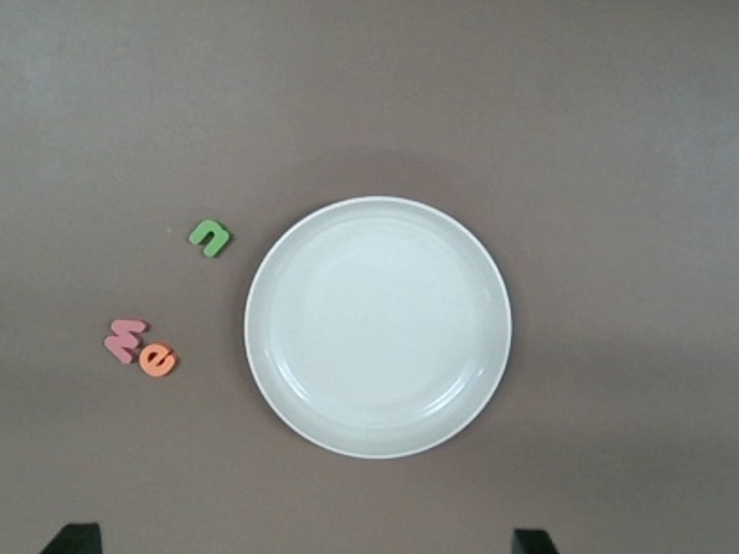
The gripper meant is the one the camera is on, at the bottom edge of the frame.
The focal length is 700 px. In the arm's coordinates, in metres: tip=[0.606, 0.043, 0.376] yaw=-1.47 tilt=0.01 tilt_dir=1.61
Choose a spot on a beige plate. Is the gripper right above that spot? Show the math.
Beige plate: at (380, 326)
Going straight down, the gripper lands at: (342, 312)
Offset right in the picture: about 0.028 m
Offset up in the picture: about -0.011 m
Picture right, in the arm's axes = (cos(yaw), sin(yaw)) = (cos(-1.47), sin(-1.47)) = (0.101, -0.995)
Picture up, in the arm's axes = (-sin(yaw), cos(yaw)) = (0.995, 0.101)
Move = offset right * picture right + offset up * picture up = 0.028 * (0.101, -0.995) + (-0.011) * (0.995, 0.101) = (-0.008, -0.029) m
Goal = tip + move = (0.606, 0.043) + (-0.008, -0.029) = (0.598, 0.014) m
Distance to move = sqrt((-0.008)^2 + (-0.029)^2) = 0.030 m
Lined up (within 0.02 m)? 0.030 >= 0.02, so no
